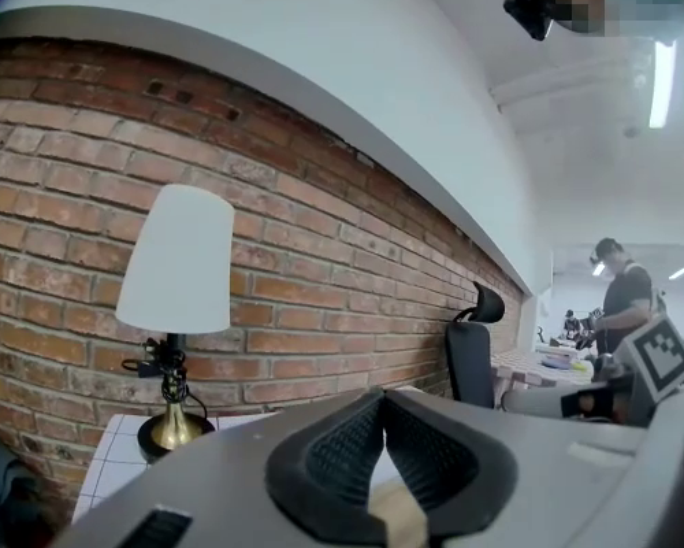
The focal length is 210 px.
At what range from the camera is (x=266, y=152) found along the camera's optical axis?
43.3 cm

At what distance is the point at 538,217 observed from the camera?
198.3cm

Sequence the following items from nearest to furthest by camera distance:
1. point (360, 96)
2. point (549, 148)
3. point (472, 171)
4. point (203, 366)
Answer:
point (203, 366) → point (360, 96) → point (472, 171) → point (549, 148)

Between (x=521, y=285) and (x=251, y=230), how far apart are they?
2218 mm

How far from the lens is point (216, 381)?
0.369 meters

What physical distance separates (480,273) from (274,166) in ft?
3.954

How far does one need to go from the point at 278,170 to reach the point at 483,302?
798 mm

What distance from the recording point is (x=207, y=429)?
271 millimetres

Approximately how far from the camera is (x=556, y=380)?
2.167 feet

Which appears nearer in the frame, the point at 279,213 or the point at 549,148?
the point at 279,213

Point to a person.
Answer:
(621,296)

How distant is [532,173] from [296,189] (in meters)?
2.925

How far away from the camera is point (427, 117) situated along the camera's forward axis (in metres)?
0.547

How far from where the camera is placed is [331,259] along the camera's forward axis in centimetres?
52.7

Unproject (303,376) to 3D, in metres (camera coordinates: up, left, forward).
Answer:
(-0.247, 0.101, 0.474)

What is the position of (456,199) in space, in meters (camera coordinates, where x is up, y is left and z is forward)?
(0.266, -0.386, 0.628)

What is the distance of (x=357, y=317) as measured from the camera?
0.568 metres

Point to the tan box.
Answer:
(402, 530)
